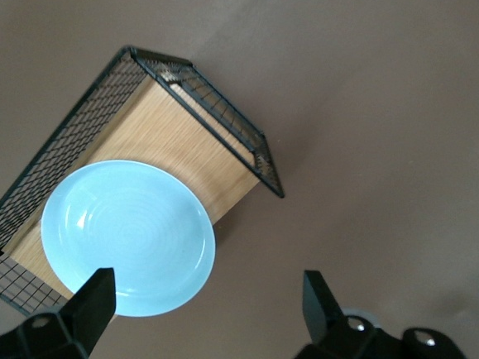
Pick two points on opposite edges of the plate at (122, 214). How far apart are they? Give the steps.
Physical size ≈ 17.5 cm
Edge pixels: (49, 197), (209, 276)
Size in the image = sqrt((209 - 49)^2 + (276 - 197)^2) = 178 px
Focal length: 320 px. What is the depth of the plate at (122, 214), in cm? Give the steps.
Depth = focal length * physical size / size in the image = 320 * 17.5 / 178 = 31.5 cm
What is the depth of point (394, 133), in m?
0.473
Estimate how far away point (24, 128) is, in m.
0.488
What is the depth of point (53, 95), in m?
0.473
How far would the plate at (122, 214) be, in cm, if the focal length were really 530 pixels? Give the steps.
Depth = focal length * physical size / size in the image = 530 * 17.5 / 178 = 52.1 cm
